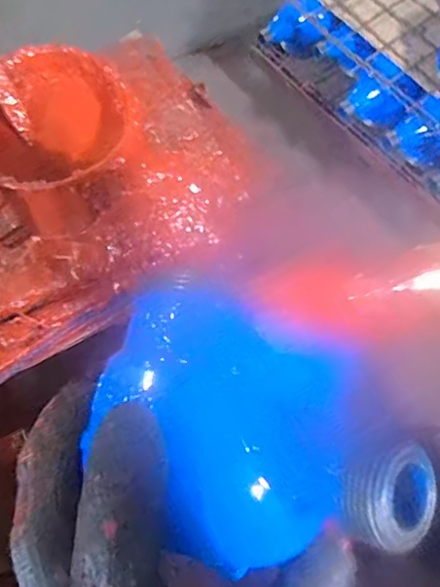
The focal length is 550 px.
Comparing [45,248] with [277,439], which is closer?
[277,439]

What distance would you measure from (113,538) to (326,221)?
2.637 feet

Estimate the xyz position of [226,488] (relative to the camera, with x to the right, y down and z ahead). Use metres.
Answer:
(0.002, 0.053, 0.154)

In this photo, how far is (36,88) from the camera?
467 mm

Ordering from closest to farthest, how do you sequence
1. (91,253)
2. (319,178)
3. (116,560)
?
(116,560), (91,253), (319,178)

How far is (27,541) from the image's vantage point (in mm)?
159

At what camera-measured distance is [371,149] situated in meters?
0.747

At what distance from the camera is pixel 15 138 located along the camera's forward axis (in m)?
0.443

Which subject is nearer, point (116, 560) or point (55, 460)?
point (116, 560)

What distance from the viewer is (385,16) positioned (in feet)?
2.321

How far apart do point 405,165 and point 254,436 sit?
2.123ft

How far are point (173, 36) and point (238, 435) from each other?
1.006 meters

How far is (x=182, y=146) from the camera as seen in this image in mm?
491

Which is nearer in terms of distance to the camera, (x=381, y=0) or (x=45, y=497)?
(x=45, y=497)

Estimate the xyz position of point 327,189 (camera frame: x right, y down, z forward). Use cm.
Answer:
(17.0, -16.4, 87.7)

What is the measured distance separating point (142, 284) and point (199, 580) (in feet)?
1.114

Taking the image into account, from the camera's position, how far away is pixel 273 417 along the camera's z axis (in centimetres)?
16.3

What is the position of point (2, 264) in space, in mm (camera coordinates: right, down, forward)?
(-189, -25, 476)

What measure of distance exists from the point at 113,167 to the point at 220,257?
5.19 inches

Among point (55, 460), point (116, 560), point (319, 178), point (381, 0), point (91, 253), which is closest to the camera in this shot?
point (116, 560)

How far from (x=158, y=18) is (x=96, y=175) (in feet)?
2.353

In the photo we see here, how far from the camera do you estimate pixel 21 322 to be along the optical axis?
0.472 meters

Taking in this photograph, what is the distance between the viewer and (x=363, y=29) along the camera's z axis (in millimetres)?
702
